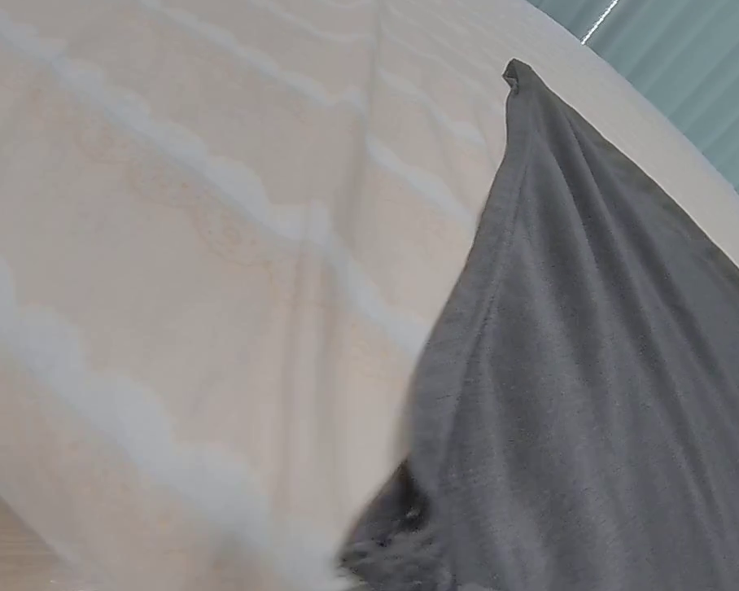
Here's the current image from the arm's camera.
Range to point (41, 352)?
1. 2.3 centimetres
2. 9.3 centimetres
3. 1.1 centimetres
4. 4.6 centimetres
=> 2
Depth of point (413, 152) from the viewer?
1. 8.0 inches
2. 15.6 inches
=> 1
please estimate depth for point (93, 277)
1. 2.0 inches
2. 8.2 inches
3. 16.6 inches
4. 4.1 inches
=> 4
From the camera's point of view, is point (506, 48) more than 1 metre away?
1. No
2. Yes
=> 1
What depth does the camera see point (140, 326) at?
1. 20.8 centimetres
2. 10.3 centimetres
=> 2
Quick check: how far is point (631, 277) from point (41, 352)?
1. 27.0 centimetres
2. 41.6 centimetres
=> 1
